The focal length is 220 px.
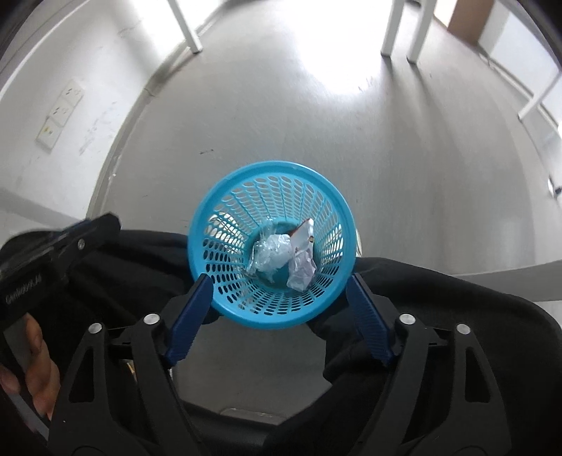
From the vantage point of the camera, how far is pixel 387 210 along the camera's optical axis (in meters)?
0.573

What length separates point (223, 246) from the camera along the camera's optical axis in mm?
436

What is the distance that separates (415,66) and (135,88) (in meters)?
1.388

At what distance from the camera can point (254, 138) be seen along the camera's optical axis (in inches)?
26.52

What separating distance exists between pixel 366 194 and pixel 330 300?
398mm

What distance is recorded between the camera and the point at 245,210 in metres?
0.461

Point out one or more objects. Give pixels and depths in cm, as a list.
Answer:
- basket (270, 316): 31.5 cm
- crumpled wrapper (270, 258): 47.2 cm
- packet (302, 261): 44.0 cm

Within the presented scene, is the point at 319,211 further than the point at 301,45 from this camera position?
No

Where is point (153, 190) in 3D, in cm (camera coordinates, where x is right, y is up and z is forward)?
(-44.9, 11.1, 66.7)

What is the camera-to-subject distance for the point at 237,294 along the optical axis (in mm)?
389

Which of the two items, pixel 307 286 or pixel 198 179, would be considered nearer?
pixel 307 286

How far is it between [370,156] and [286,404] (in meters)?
0.805

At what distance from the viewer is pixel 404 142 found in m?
0.621

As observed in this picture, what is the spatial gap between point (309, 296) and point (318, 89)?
2.419ft

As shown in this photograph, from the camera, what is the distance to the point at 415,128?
63.1cm

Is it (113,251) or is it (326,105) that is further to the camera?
(326,105)

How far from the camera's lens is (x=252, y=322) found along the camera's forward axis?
0.967ft

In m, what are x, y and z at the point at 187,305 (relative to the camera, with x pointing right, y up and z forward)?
(-0.043, -0.039, 0.089)
